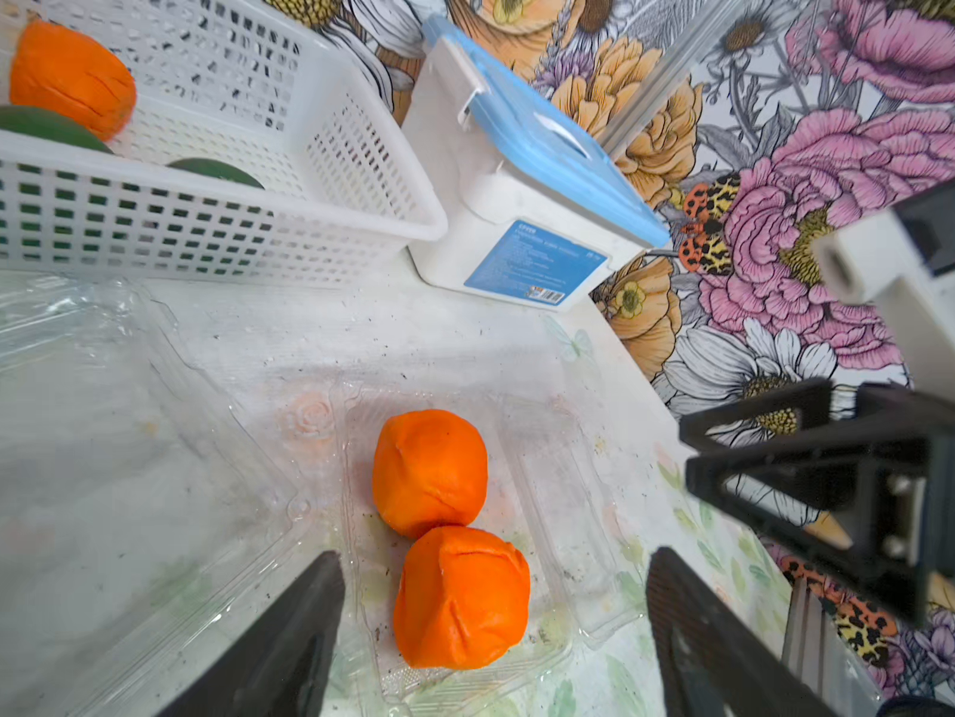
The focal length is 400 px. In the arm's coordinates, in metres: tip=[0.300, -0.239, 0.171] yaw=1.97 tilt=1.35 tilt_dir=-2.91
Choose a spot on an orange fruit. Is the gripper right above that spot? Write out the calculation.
Orange fruit: pixel (463, 593)
Spot straight below the gripper: (285, 691)
Error right in the picture ≈ 0.061 m
Error up in the picture ≈ 0.036 m
Picture right, in the arm's axes = (cos(yaw), sin(yaw)) = (cos(1.97), sin(1.97)) = (-0.389, 0.921)
Picture up, in the arm's axes = (-sin(yaw), cos(yaw)) = (-0.921, -0.389)
Move = error right × picture right + error up × picture up = 0.061 × (-0.389, 0.921) + 0.036 × (-0.921, -0.389) = (-0.057, 0.042) m
Target = tip + move = (0.300, -0.239) + (-0.057, 0.042) = (0.243, -0.197) m
Length of the move = √((-0.057)² + 0.042²) = 0.071 m
Lined up (within 0.02 m)? 0.071 ≥ 0.02, so no
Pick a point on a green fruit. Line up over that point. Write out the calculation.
Green fruit: pixel (30, 120)
Spot straight below the gripper: (285, 691)
Error right in the picture ≈ -0.211 m
Error up in the picture ≈ 0.179 m
Picture right, in the arm's axes = (cos(yaw), sin(yaw)) = (cos(1.97), sin(1.97)) = (-0.389, 0.921)
Picture up, in the arm's axes = (-sin(yaw), cos(yaw)) = (-0.921, -0.389)
Move = error right × picture right + error up × picture up = -0.211 × (-0.389, 0.921) + 0.179 × (-0.921, -0.389) = (-0.083, -0.264) m
Target = tip + move = (0.300, -0.239) + (-0.083, -0.264) = (0.217, -0.503) m
Length of the move = √((-0.083)² + (-0.264)²) = 0.277 m
Lined up before the move (within 0.02 m)? 0.277 ≥ 0.02, so no
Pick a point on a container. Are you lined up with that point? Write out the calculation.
Container: pixel (551, 220)
Spot straight below the gripper: (285, 691)
Error right in the picture ≈ 0.097 m
Error up in the picture ≈ 0.356 m
Picture right, in the arm's axes = (cos(yaw), sin(yaw)) = (cos(1.97), sin(1.97)) = (-0.389, 0.921)
Picture up, in the arm's axes = (-sin(yaw), cos(yaw)) = (-0.921, -0.389)
Move = error right × picture right + error up × picture up = 0.097 × (-0.389, 0.921) + 0.356 × (-0.921, -0.389) = (-0.366, -0.049) m
Target = tip + move = (0.300, -0.239) + (-0.366, -0.049) = (-0.066, -0.288) m
Length of the move = √((-0.366)² + (-0.049)²) = 0.369 m
Lined up (within 0.02 m)? 0.369 ≥ 0.02, so no
